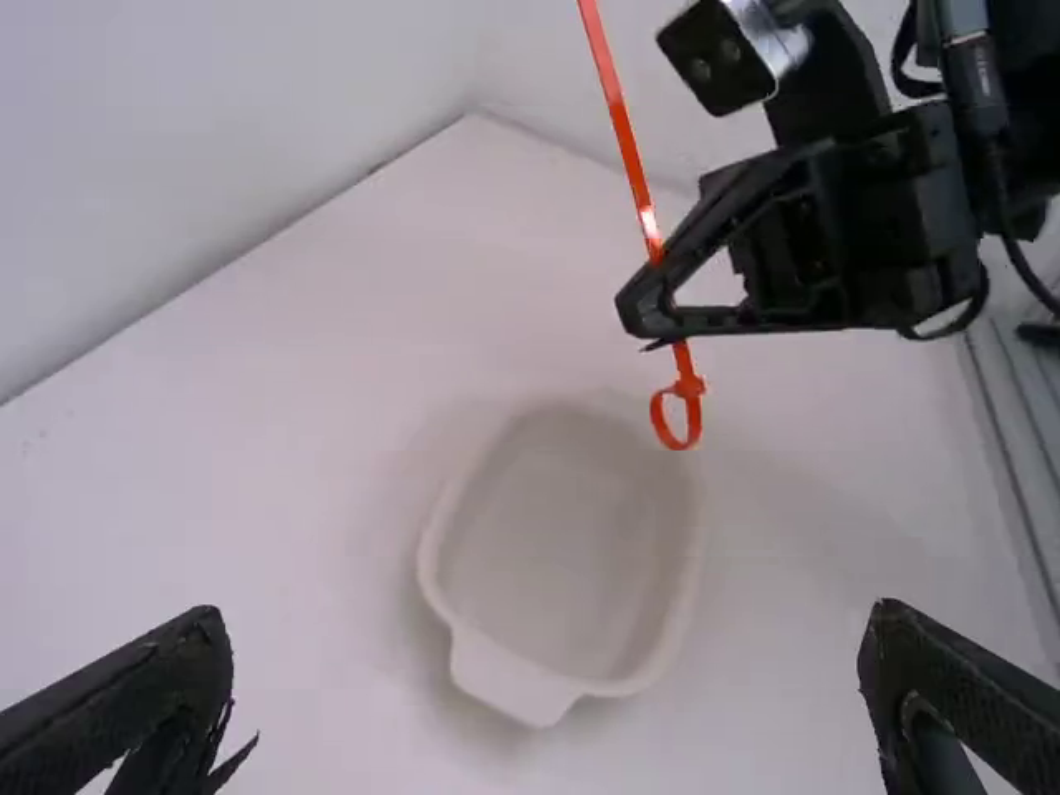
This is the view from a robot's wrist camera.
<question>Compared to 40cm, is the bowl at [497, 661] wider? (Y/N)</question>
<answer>N</answer>
